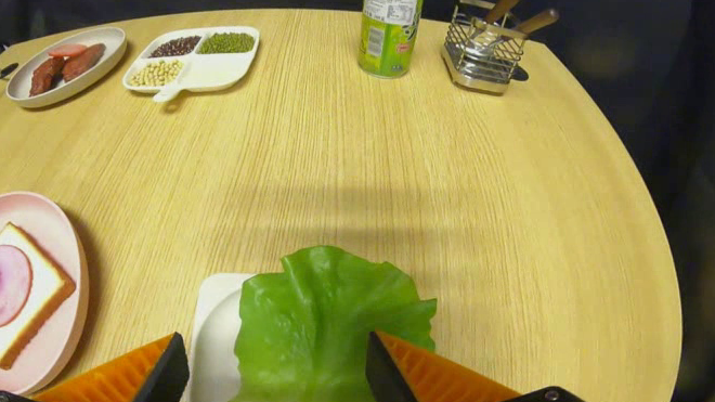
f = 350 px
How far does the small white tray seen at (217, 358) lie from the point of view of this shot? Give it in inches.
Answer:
7.1 inches.
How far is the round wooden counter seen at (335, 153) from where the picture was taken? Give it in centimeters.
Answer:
29.9 centimeters.
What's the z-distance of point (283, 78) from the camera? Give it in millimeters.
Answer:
363 millimeters.
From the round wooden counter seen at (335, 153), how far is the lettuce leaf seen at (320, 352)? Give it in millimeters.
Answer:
199 millimeters.
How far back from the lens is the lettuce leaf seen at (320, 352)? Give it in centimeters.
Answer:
14.2 centimeters.
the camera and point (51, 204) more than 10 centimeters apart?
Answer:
Yes.
